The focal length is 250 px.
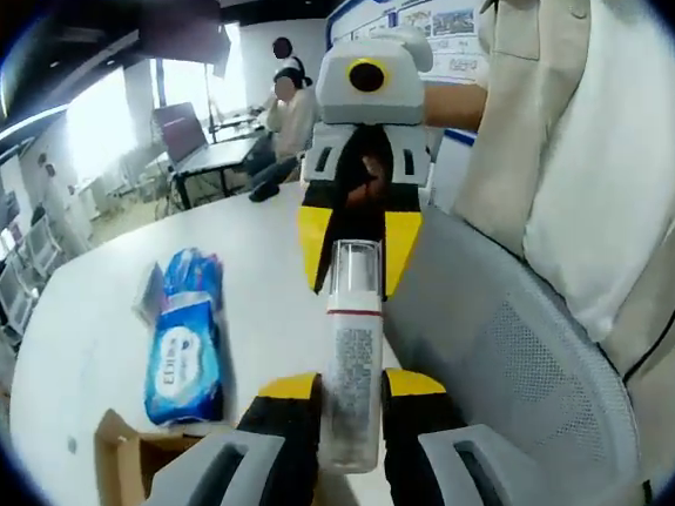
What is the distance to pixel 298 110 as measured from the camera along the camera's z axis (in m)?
1.604

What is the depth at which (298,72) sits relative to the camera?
1.604 meters

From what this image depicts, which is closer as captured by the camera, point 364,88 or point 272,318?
point 364,88

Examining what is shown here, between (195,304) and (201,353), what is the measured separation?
9.0 cm

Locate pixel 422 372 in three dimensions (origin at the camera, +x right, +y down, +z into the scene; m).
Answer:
(0.112, 0.160, 0.291)

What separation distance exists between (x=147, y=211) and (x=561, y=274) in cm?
372.9

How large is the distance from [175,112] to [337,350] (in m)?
0.997

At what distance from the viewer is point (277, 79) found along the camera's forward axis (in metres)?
1.569

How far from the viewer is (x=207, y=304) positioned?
32.9 cm

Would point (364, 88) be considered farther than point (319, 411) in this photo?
Yes

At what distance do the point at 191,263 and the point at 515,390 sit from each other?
0.492 meters

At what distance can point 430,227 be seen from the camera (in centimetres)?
28.5

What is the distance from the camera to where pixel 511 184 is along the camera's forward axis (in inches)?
7.19

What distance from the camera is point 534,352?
169mm

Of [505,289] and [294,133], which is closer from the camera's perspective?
[505,289]

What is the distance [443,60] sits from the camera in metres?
1.366

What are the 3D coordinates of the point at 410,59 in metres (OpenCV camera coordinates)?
(0.044, -0.126, 0.120)

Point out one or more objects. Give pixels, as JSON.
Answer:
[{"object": "clear pump bottle", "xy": [352, 358]}, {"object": "grey mesh chair", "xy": [519, 358]}, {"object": "white table", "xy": [85, 323]}]
